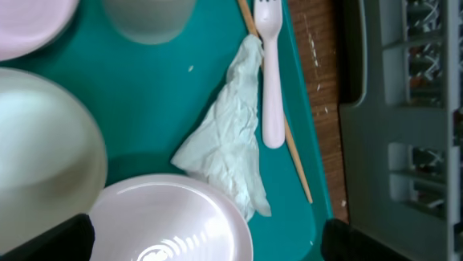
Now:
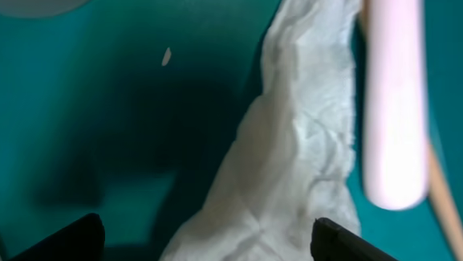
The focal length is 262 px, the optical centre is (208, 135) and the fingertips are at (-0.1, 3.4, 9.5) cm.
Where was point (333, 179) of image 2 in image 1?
[249, 128]
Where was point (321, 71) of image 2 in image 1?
[247, 83]
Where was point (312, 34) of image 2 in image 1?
[244, 69]
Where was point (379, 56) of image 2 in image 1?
[266, 81]
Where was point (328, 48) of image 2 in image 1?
[250, 75]
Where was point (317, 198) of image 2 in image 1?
[243, 134]
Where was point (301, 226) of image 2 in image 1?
[236, 146]
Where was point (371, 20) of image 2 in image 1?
[264, 68]
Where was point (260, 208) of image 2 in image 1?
[220, 135]
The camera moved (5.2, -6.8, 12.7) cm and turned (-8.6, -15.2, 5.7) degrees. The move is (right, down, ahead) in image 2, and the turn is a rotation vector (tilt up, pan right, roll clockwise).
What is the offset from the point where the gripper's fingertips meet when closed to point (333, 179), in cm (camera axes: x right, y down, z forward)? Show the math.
Match in image 1: (249, 128)
Lens distortion: small
Without the rotation = (249, 128) rotated by (8.6, 15.2, -5.7) degrees = (324, 78)
Shift in y = 78 - 179 = -101 px
Pixels from centre = 78 - 135 = -57 px
Depth = (focal length × move down - pixels from centre × move ahead) / shift = (262 × (-6.8) - (-57) × 12.7) / (-101) = (-1781.6 - (-723.9)) / (-101) = -1057.7 / (-101) = 10.5 cm
Right of the camera = (x - centre x) × depth / focal length = (333 - 208) × 10.5 / 262 = 5.0 cm
Down from the camera = (y - centre y) × depth / focal length = (179 - 135) × 10.5 / 262 = 1.8 cm
From the fingertips = (right, down, depth) - fingertips = (5.0, 1.8, 10.5) - (-0.1, 3.4, 9.5) = (5.1, -1.6, 1.0) cm
If I closed now, would that point be between the fingertips? no
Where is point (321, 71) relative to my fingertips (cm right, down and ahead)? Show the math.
Match in image 1: (247, 83)
Lens distortion: small
Without the rotation = (247, 83) rotated by (8.6, 15.2, -5.7) degrees = (318, 26)
Shift in y = 26 - 71 = -45 px
Pixels from centre = 26 - 135 = -109 px
Depth = (focal length × move down - pixels from centre × move ahead) / shift = (262 × (-6.8) - (-109) × 12.7) / (-45) = (-1781.6 - (-1384.3)) / (-45) = -397.3 / (-45) = 8.8 cm
Right of the camera = (x - centre x) × depth / focal length = (321 - 208) × 8.8 / 262 = 3.8 cm
Down from the camera = (y - centre y) × depth / focal length = (71 - 135) × 8.8 / 262 = -2.1 cm
From the fingertips = (right, down, depth) - fingertips = (3.8, -2.1, 8.8) - (-0.1, 3.4, 9.5) = (3.9, -5.5, -0.7) cm
If I closed now, would that point be between the fingertips? no
